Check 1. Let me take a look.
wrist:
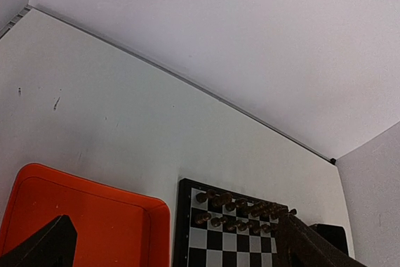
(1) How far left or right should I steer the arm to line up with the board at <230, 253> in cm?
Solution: Right by 8.9 cm.
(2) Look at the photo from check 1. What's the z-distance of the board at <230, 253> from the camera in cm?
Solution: About 33.0 cm.
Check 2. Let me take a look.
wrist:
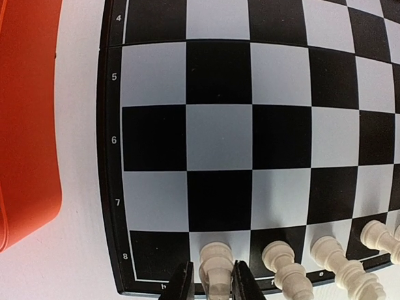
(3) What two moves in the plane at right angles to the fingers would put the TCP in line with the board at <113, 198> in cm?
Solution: Left by 5.0 cm; up by 2.0 cm.
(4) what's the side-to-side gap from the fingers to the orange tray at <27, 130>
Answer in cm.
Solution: Left by 9.5 cm.
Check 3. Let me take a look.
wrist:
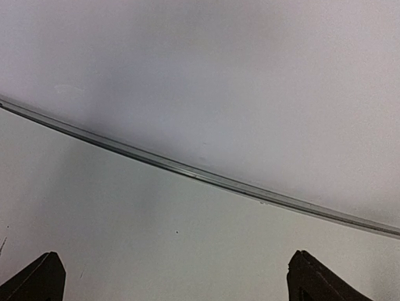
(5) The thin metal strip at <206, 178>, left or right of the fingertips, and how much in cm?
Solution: Right by 4.7 cm.
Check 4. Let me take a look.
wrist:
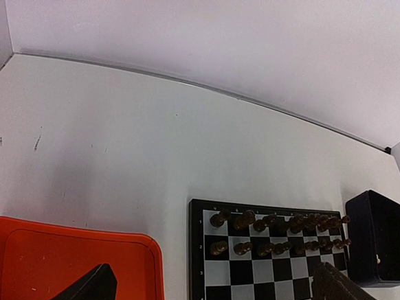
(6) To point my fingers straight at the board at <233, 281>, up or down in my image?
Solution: Down.
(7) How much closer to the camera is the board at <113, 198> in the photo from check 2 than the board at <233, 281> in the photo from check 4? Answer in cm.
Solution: 14.6 cm.
